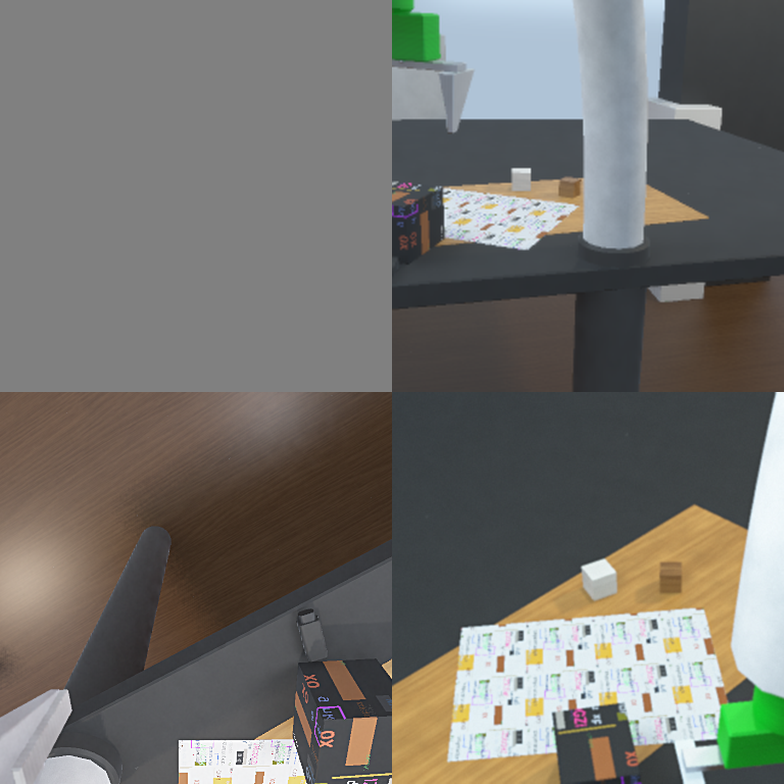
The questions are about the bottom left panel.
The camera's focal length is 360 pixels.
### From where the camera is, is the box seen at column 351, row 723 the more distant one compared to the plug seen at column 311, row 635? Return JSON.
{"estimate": false}

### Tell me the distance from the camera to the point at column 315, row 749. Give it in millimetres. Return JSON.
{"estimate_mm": 277}

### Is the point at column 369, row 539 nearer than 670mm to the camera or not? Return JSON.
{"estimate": false}

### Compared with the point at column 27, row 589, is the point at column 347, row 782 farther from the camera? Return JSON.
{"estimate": false}

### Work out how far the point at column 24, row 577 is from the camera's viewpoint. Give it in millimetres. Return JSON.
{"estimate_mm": 1119}

